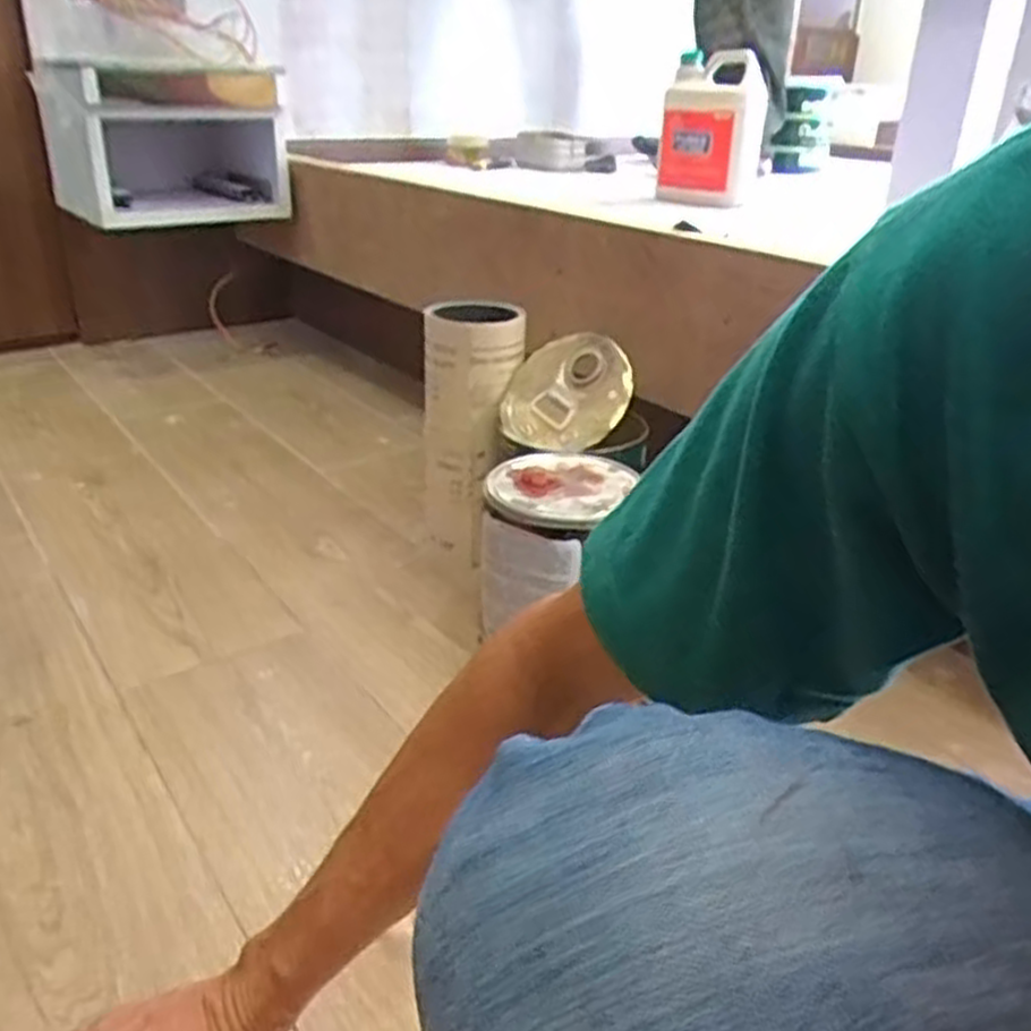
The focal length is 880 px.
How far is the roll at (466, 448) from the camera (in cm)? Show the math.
Edge pixels: (473, 299), (473, 568)
Physical size ~ 32.6 cm
Size in pixels = 568 - 299 = 269 px
Depth = focal length * physical size / size in pixels = 880 * 32.6 / 269 = 106.6 cm
